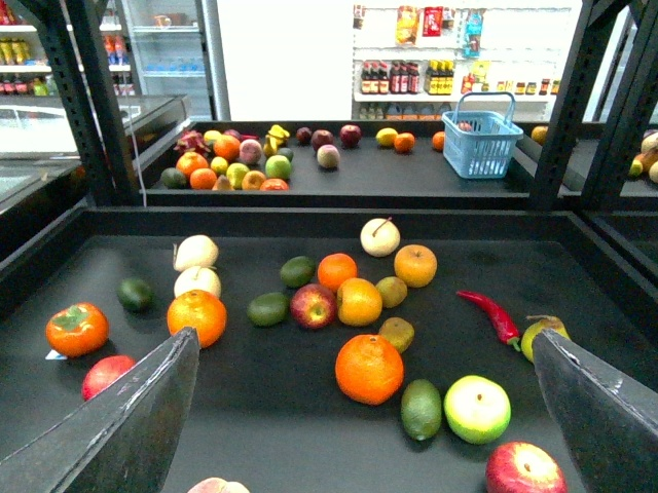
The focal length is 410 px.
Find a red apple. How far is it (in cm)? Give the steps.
Location: (314, 306)
Edge pixels: (290, 306), (336, 306)
Span in pixels = 336 − 290 = 46 px
True span ≈ 8.2 cm
Distance = focal length × true span / span in pixels = 410 × 8.2 / 46 = 73.1 cm
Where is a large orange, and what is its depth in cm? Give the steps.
Location: (368, 367)
Edge pixels: (344, 344), (394, 394)
Span in pixels = √((394 − 344)² + (394 − 344)²) = 71 px
True span ≈ 9.8 cm
Distance = focal length × true span / span in pixels = 410 × 9.8 / 71 = 56.6 cm
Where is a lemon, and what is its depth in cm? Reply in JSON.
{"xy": [387, 137], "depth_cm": 172.5}
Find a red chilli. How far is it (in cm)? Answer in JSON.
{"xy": [492, 316], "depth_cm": 74.8}
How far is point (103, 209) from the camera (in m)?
1.02
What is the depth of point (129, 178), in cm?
102.3
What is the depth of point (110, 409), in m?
0.07
